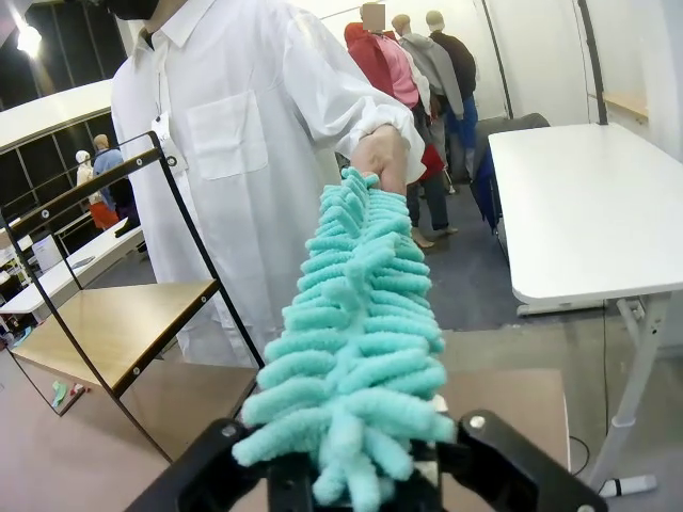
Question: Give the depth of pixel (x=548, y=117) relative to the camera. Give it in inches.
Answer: Depth: 120.7 inches.

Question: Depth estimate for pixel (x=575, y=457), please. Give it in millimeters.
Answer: About 953 millimeters from the camera.

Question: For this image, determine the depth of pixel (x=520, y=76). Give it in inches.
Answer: Close to 117.0 inches.

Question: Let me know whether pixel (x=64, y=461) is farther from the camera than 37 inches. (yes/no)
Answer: No

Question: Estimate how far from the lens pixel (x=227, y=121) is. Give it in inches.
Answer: Roughly 22.5 inches from the viewpoint.

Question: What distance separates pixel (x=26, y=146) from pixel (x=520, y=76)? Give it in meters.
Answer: About 7.192 meters.

